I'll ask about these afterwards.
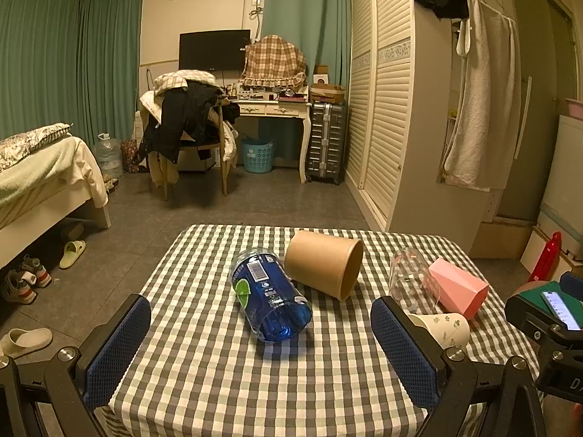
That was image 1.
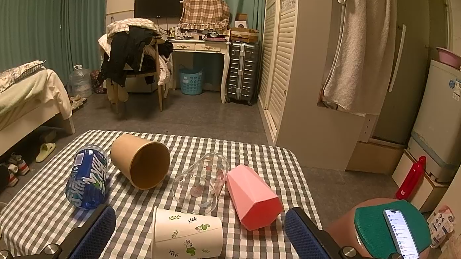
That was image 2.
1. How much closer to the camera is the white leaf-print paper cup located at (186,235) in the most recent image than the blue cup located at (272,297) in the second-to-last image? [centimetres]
5.8 cm
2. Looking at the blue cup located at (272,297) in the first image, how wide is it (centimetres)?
6.2 cm
